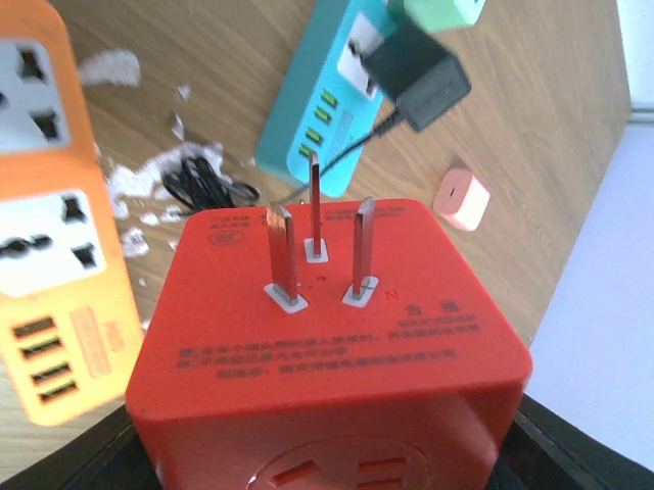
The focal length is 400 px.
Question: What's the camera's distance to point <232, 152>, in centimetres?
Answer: 21.8

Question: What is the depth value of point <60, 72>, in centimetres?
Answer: 13.6

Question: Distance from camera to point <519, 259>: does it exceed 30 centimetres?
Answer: yes

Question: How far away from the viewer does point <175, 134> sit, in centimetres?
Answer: 19.6

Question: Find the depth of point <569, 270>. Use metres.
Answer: 0.689

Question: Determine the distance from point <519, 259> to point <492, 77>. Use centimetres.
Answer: 25.3

